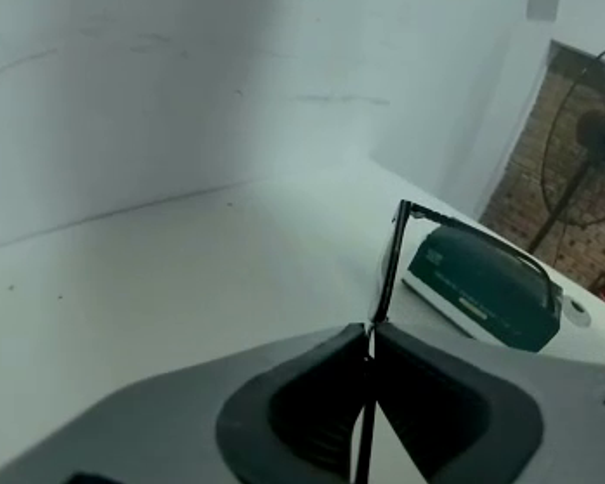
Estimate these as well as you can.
Prompt: What's the distance between the point at x=215, y=292 and the green case at x=484, y=287? Write 'null' for anything that's not in the picture.
Response: roughly 258 millimetres

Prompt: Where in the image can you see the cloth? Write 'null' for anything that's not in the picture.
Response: null

